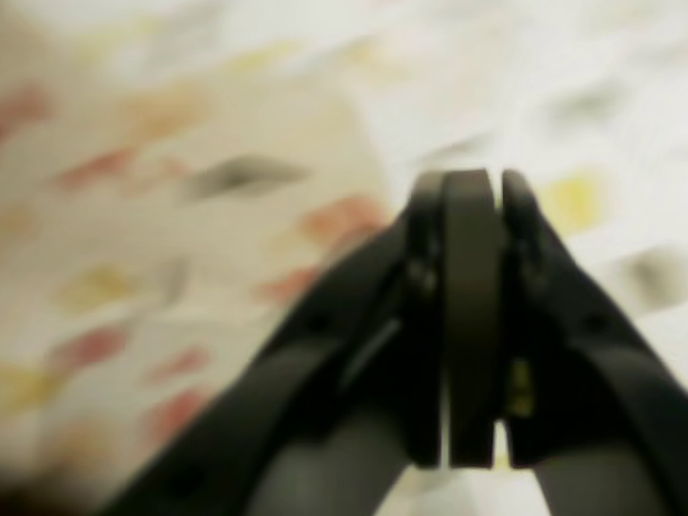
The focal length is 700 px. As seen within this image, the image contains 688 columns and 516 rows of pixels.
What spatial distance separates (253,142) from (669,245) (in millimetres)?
95

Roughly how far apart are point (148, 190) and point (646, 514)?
13.1 cm

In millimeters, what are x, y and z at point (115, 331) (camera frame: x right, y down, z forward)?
(-50, 16, 167)

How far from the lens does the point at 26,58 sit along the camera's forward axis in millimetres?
168

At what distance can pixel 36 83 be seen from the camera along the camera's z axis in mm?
168

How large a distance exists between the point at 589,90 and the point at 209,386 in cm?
10.6

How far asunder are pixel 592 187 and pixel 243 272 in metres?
0.080

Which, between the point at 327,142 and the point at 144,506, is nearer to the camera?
the point at 144,506

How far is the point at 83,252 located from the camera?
168 mm

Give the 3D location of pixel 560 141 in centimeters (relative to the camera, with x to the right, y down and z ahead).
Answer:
(4.8, -2.6, 14.6)

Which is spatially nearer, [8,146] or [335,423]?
[335,423]

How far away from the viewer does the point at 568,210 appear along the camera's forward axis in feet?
0.480

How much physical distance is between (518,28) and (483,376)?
8.6 cm

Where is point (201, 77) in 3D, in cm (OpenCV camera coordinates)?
(-3.1, -4.0, 16.2)

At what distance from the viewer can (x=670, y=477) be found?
59 mm

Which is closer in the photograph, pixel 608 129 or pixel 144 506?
pixel 144 506

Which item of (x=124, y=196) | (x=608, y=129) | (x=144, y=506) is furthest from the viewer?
(x=124, y=196)

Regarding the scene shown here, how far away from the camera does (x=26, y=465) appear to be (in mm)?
157

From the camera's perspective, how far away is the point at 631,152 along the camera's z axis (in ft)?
0.469

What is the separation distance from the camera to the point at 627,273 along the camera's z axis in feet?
0.471

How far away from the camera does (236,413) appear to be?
0.075m

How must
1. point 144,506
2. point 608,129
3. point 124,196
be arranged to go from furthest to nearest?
point 124,196 > point 608,129 > point 144,506
